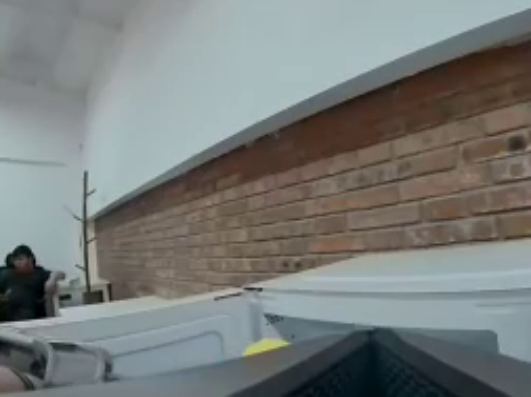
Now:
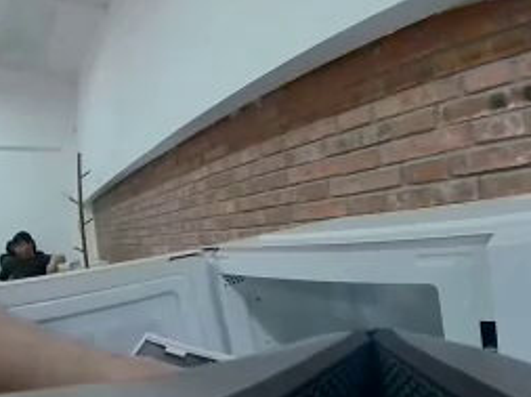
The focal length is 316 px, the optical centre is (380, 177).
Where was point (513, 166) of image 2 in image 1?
[530, 206]
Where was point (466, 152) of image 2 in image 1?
[485, 191]
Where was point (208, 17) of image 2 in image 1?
[228, 48]
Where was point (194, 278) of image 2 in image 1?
[237, 318]
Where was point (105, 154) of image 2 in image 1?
[112, 174]
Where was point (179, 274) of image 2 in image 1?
[222, 313]
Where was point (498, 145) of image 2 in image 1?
[516, 185]
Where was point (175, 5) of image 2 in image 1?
[193, 33]
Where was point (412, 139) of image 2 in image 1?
[431, 177]
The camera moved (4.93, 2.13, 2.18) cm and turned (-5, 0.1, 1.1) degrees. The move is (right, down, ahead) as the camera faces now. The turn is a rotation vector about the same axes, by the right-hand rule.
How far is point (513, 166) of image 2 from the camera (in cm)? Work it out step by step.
Match in image 1: (530, 206)
Lens distortion: too large to triangulate
Estimated depth ≈ 62.3 cm
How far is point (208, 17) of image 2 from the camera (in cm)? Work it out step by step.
Match in image 1: (228, 48)
Lens distortion: too large to triangulate
Estimated depth ≈ 102.9 cm
